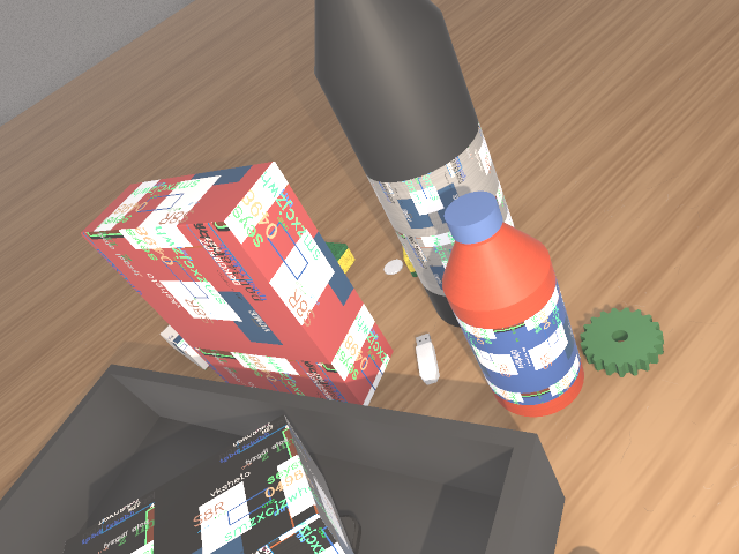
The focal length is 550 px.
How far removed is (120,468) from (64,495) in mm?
52

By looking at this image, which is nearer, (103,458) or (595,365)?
(595,365)

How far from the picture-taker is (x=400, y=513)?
36.7 cm

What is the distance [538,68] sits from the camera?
738mm

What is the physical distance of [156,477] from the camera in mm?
487

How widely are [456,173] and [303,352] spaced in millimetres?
172

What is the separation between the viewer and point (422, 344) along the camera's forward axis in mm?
459

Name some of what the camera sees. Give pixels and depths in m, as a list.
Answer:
- USB stick (426, 359): 0.445 m
- box (245, 282): 0.367 m
- bottle (510, 309): 0.310 m
- gear (626, 352): 0.371 m

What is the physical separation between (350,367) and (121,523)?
0.601ft

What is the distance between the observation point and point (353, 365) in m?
0.431

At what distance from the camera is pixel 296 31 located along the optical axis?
1.461 metres

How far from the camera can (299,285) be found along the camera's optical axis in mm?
378

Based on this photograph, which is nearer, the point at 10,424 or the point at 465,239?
the point at 465,239

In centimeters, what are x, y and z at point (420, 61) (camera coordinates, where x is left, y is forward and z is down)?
(-3.0, 32.1, -12.6)

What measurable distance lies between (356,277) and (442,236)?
19.8cm

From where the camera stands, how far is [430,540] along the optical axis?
34.5 cm

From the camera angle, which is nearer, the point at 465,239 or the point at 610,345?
the point at 465,239

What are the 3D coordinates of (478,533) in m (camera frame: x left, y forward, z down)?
(-0.067, 0.336, 0.157)
